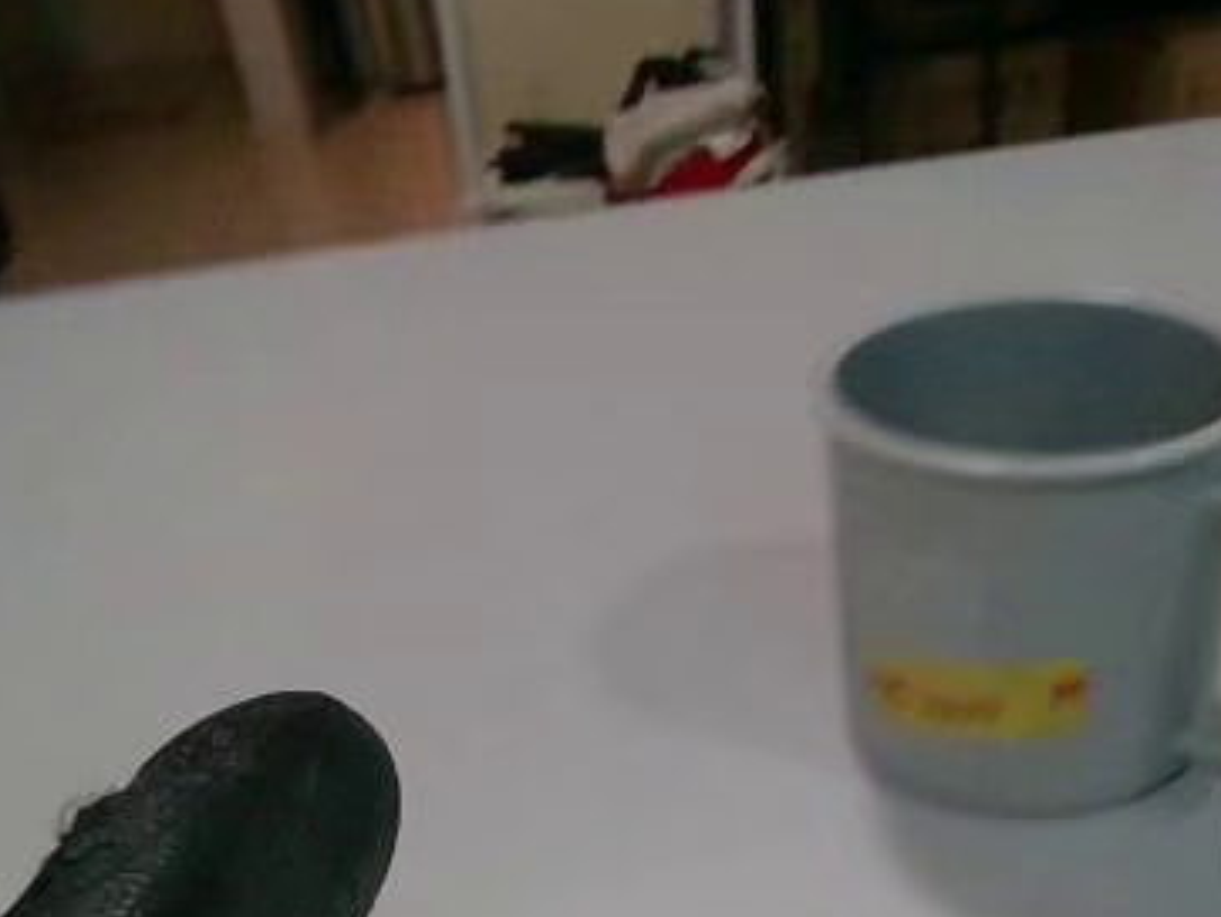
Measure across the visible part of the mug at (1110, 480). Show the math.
True span ≈ 10.2 cm
Opposite edges: (1094, 301), (1139, 798)
Apparent span = √((1139 - 1094)² + (798 - 301)²) = 499 px
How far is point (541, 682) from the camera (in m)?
0.33
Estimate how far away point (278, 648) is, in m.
0.36
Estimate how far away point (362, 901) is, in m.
0.10
